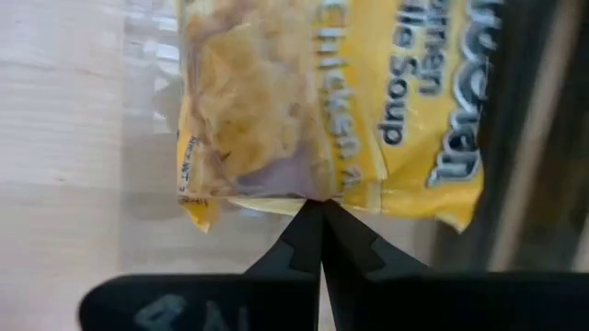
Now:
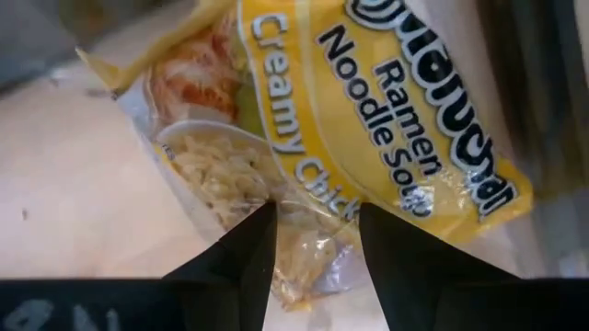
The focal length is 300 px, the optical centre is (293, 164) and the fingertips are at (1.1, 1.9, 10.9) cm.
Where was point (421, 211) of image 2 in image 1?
[393, 137]
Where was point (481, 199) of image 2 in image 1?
[450, 147]
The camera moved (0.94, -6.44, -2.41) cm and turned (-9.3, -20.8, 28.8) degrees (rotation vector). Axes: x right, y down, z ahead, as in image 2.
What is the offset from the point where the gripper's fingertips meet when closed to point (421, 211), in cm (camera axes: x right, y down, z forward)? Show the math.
Match in image 1: (393, 137)
Lens distortion: small
Corrected for the turn = (393, 137) rotated by (9.3, 20.8, -28.8) degrees = (492, -12)
Parallax in y = -12 − 211 = -223 px
Pixels from centre = -12 − 164 = -176 px
Depth = (focal length × move down − pixels from centre × move ahead) ÷ parallax = (300 × (-6.44) − (-176) × (-2.41)) ÷ (-223) = (-1932 − 424.16) ÷ (-223) = -2356.16 ÷ (-223) = 10.6 cm
Right of the camera = (x − centre x) × depth ÷ focal length = (421 − 293) × 10.6 ÷ 300 = 4.5 cm
Down from the camera = (y − centre y) × depth ÷ focal length = (211 − 164) × 10.6 ÷ 300 = 1.7 cm
From the fingertips = (right, down, depth) − fingertips = (4.5, 1.7, 10.6) − (1.1, 1.9, 10.9) = (3.4, -0.2, -0.3) cm
Between the fingers? maybe
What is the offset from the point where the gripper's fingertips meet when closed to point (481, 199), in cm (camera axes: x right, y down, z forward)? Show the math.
Match in image 1: (450, 147)
Lens distortion: small
Corrected for the turn = (450, 147) rotated by (9.3, 20.8, -28.8) degrees = (583, -52)
Parallax in y = -52 − 199 = -251 px
Pixels from centre = -52 − 164 = -216 px
Depth = (focal length × move down − pixels from centre × move ahead) ÷ parallax = (300 × (-6.44) − (-216) × (-2.41)) ÷ (-251) = (-1932 − 520.56) ÷ (-251) = -2452.56 ÷ (-251) = 9.8 cm
Right of the camera = (x − centre x) × depth ÷ focal length = (481 − 293) × 9.8 ÷ 300 = 6.1 cm
Down from the camera = (y − centre y) × depth ÷ focal length = (199 − 164) × 9.8 ÷ 300 = 1.1 cm
From the fingertips = (right, down, depth) − fingertips = (6.1, 1.1, 9.8) − (1.1, 1.9, 10.9) = (5.0, -0.8, -1.1) cm
Between the fingers? no
